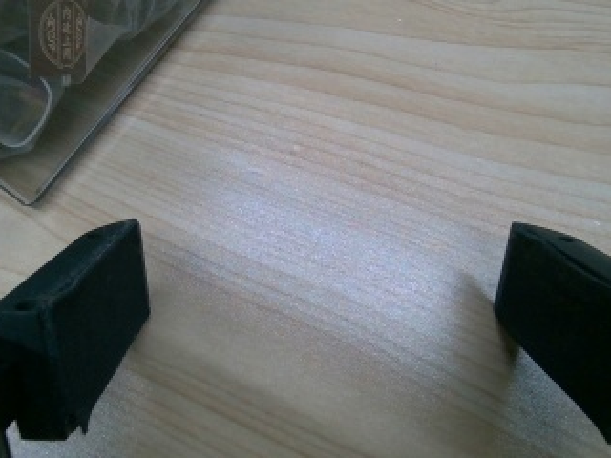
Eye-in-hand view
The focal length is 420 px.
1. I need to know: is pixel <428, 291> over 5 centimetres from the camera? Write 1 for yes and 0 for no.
1
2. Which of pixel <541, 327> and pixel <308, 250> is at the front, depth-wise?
Pixel <541, 327>.
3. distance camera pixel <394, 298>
11.3 centimetres.
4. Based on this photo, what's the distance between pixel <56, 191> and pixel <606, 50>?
19.4 centimetres.
